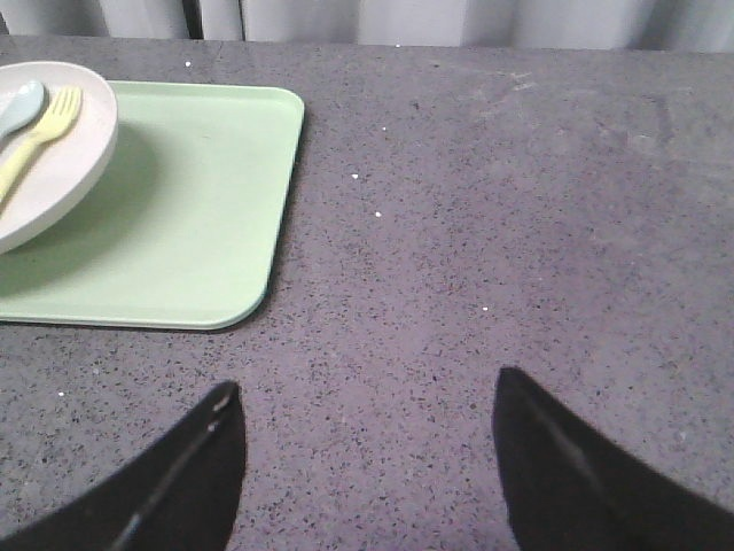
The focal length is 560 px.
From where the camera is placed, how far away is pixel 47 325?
355mm

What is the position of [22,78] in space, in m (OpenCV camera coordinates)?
(-0.278, -0.149, 0.464)

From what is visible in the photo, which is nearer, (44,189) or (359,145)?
(44,189)

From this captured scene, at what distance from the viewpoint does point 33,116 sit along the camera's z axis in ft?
1.494

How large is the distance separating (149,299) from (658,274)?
339mm

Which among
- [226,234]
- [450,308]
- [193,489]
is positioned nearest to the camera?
[193,489]

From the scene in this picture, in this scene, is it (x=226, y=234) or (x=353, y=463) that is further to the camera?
(x=226, y=234)

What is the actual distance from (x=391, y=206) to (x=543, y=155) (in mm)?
142

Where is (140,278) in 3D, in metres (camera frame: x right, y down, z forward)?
(-0.149, 0.011, 0.378)

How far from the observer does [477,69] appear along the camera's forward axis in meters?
0.562

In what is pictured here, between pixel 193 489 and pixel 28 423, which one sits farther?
pixel 28 423

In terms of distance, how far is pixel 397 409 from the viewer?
0.318m

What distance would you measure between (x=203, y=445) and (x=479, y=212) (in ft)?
1.182

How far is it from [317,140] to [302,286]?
0.161m

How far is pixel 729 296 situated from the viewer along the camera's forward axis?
37.2cm

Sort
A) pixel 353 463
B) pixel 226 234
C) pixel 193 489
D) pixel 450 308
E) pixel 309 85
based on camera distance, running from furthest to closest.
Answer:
pixel 309 85, pixel 226 234, pixel 450 308, pixel 353 463, pixel 193 489

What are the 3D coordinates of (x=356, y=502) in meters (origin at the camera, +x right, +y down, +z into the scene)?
(-0.004, 0.120, 0.284)

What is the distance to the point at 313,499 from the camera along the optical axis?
11.21 inches

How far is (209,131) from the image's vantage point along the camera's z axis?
0.489m

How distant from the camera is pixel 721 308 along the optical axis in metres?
0.367

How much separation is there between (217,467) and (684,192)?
0.449m

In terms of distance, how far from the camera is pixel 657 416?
1.037ft

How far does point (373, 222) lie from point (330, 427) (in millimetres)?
163
